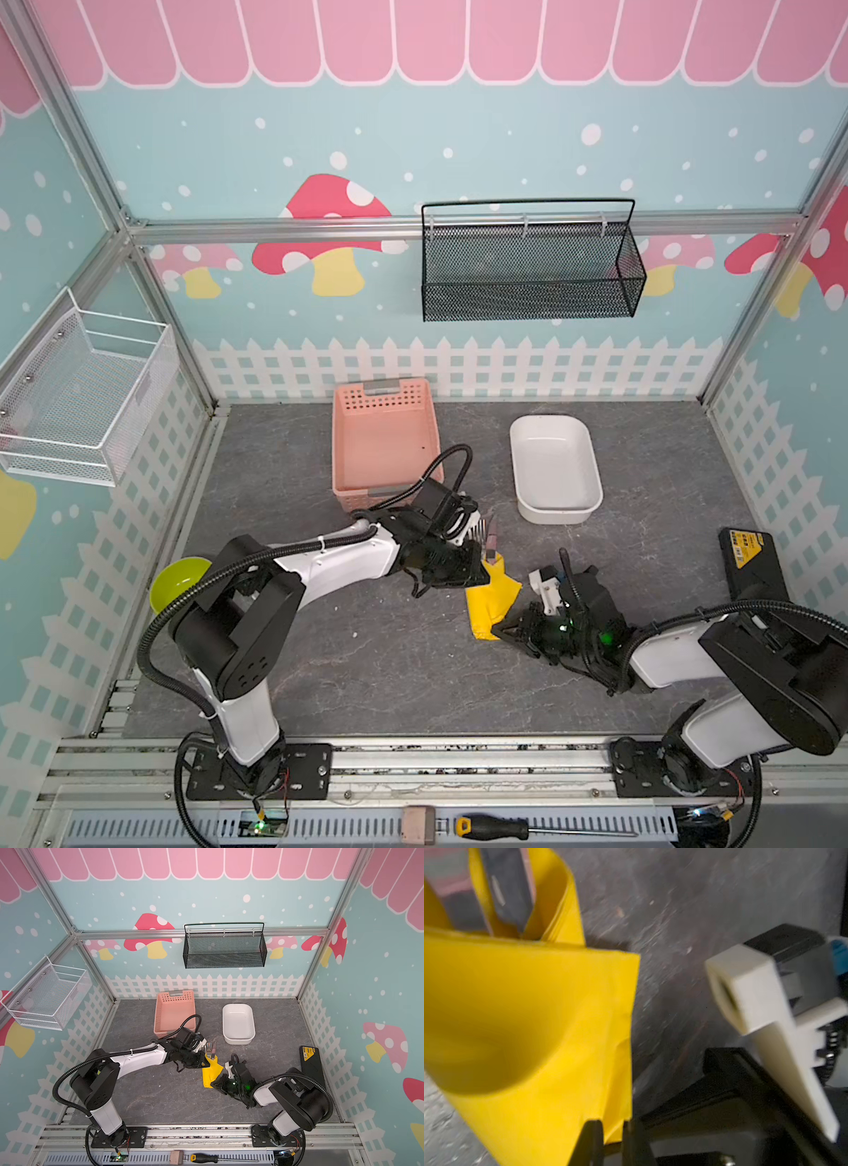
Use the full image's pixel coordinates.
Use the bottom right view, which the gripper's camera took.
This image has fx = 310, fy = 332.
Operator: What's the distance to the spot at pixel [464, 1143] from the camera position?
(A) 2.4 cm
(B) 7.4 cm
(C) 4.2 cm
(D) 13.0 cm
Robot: D
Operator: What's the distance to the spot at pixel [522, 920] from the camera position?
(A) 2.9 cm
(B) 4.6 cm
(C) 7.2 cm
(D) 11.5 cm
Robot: D
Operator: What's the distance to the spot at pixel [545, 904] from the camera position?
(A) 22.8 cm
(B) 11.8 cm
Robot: B
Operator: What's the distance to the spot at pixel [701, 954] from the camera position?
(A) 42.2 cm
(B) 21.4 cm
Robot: B
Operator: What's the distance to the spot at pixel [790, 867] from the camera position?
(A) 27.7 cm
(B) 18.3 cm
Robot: A
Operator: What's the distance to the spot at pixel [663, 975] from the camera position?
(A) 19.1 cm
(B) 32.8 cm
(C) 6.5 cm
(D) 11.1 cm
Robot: A
